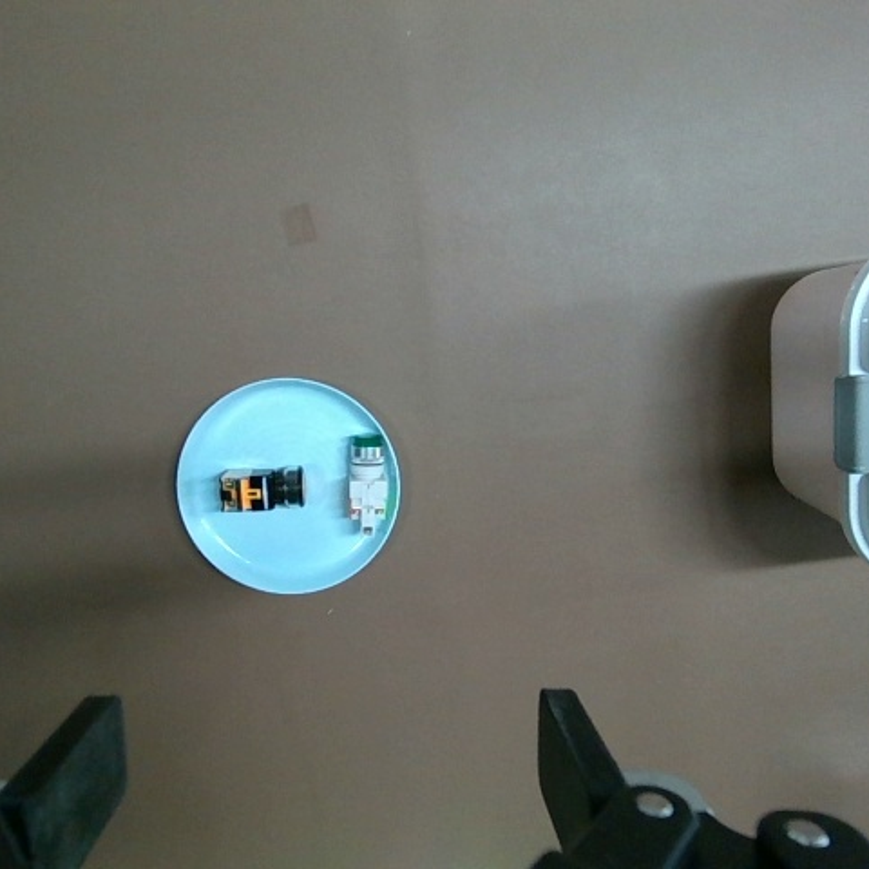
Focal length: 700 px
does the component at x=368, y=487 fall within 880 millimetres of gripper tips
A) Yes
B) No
A
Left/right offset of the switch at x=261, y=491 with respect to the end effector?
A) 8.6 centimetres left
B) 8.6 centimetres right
A
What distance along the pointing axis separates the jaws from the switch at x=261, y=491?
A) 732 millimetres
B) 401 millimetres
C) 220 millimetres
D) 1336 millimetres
B
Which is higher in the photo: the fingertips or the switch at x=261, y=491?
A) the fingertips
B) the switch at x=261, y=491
B
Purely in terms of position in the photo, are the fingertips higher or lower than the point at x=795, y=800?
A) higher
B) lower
A
